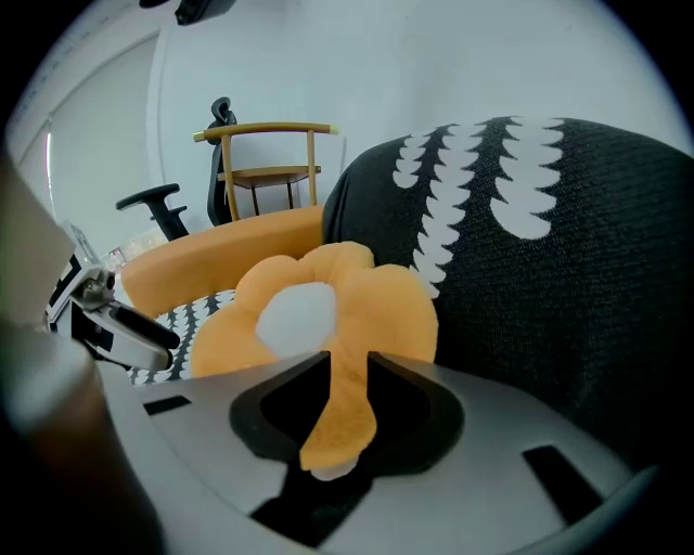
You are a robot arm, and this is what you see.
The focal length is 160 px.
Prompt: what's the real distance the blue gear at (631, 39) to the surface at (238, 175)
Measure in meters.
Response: Not in this picture.

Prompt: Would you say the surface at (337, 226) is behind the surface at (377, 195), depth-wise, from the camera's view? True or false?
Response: True.

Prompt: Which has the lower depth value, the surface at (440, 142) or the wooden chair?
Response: surface at (440, 142)

